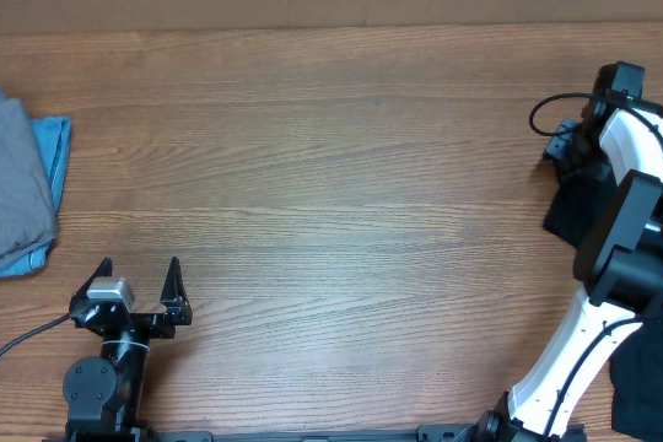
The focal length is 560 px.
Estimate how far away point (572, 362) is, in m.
0.622
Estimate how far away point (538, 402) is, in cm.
65.7
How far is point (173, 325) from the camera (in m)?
0.736
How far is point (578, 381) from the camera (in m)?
0.630
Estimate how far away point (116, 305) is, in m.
0.695
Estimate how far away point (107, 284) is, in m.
0.764
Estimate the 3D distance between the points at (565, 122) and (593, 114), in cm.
17.7
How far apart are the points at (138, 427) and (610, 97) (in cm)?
71.6
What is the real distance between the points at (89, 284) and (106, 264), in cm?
4.3
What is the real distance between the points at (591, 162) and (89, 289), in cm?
75.4
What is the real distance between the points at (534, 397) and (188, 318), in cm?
43.2
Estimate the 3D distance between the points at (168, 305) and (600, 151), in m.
0.637
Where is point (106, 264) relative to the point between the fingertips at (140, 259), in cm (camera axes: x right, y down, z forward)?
-4.7, 0.7, 0.3
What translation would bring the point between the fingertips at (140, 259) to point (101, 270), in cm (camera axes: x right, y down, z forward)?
-5.0, 1.4, -1.0
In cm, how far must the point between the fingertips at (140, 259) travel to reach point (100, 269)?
5.3
